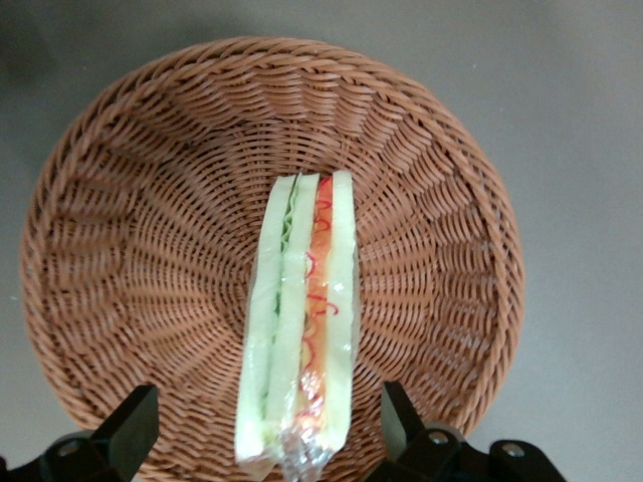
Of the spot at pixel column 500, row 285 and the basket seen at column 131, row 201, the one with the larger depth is the basket seen at column 131, row 201.
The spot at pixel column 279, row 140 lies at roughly 24.8 cm from the camera.
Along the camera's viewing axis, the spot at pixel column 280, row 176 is 25.3 cm out.
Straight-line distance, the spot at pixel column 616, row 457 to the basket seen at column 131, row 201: 40.7 cm.
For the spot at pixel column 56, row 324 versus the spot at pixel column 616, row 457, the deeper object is the spot at pixel column 616, row 457.
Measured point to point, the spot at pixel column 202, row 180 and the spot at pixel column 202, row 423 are 17.4 cm apart.
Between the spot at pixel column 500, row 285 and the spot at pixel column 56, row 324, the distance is 26.7 cm.
